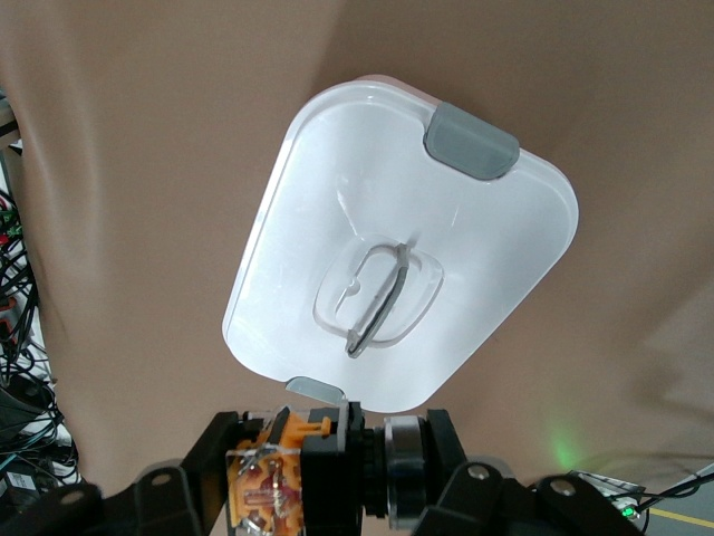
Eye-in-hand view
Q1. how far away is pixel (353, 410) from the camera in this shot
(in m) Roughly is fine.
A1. Pixel (353, 410) sits about 0.15 m away.

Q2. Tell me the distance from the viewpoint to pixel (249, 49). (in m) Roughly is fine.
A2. Around 0.41 m.

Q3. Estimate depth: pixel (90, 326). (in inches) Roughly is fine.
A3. I'd say 26 in.

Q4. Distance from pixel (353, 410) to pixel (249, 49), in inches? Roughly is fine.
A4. Approximately 15 in.

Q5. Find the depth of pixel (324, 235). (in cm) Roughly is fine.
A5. I'd say 35 cm.

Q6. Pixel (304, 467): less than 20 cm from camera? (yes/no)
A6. Yes.

